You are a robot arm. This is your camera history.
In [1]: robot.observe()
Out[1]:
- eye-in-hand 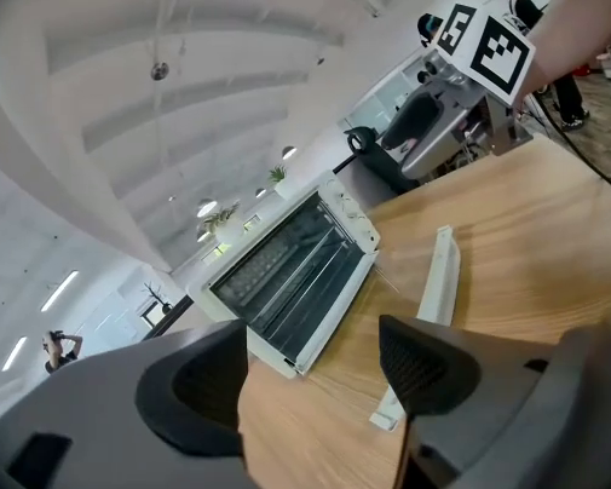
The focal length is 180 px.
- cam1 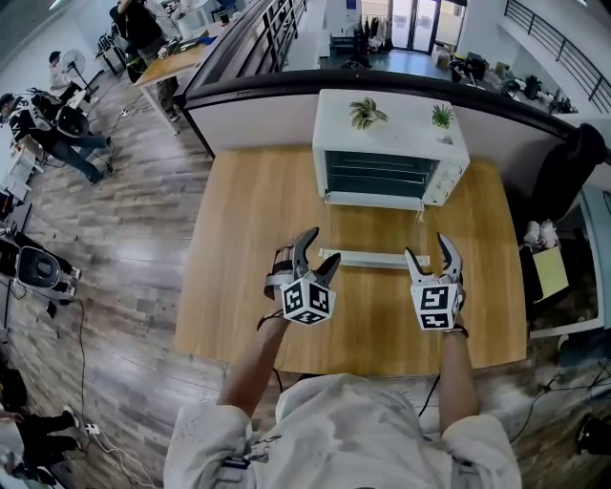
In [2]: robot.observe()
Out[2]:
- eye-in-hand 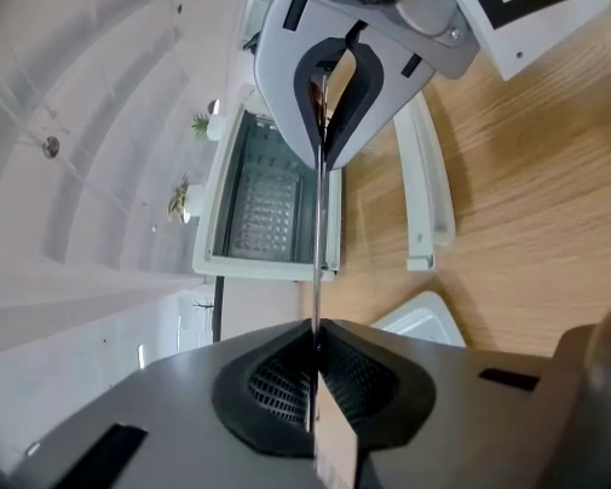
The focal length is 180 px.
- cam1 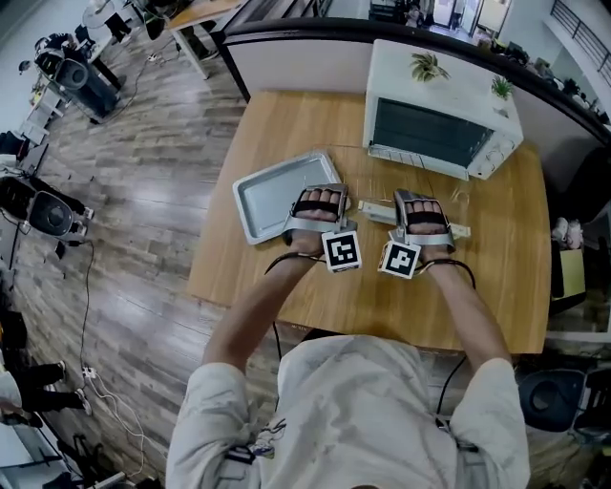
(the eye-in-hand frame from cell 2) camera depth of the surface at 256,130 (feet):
1.3
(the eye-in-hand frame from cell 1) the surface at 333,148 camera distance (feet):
16.3
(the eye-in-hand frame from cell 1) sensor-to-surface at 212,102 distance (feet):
8.7
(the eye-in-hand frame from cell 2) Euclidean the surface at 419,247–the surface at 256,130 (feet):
1.4
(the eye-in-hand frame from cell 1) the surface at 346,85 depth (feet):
12.0
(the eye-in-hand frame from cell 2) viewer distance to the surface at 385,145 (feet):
0.9
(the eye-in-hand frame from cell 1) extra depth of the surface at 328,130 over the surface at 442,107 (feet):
15.4
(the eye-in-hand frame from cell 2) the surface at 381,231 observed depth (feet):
0.9
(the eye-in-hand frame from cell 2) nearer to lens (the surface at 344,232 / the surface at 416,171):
surface at 416,171
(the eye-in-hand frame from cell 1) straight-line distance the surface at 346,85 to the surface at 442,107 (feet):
17.7
